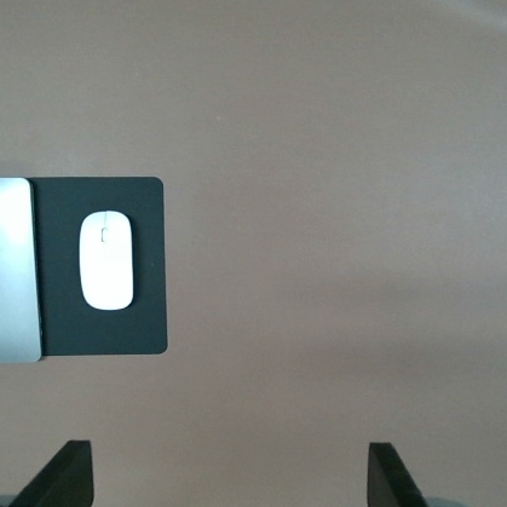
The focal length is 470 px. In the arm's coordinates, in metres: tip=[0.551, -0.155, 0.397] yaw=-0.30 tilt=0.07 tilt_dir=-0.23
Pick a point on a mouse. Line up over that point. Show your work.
Mouse: pixel (105, 230)
Spot straight below the gripper: (227, 314)
Offset right in the image: about -0.135 m
Offset up in the image: about 0.102 m
Image right, in the arm's axes = (cos(yaw), sin(yaw)) = (cos(-0.30), sin(-0.30)) = (0.955, -0.296)
Image up, in the arm's axes = (-sin(yaw), cos(yaw)) = (0.296, 0.955)
Move = offset right * image right + offset up * image up = -0.135 * (0.955, -0.296) + 0.102 * (0.296, 0.955) = (-0.099, 0.137) m
Goal = tip + move = (0.551, -0.155) + (-0.099, 0.137) = (0.452, -0.018) m
Length of the move = sqrt((-0.099)^2 + 0.137^2) = 0.169 m
Lined up to begin with (within 0.02 m)? 0.169 >= 0.02, so no
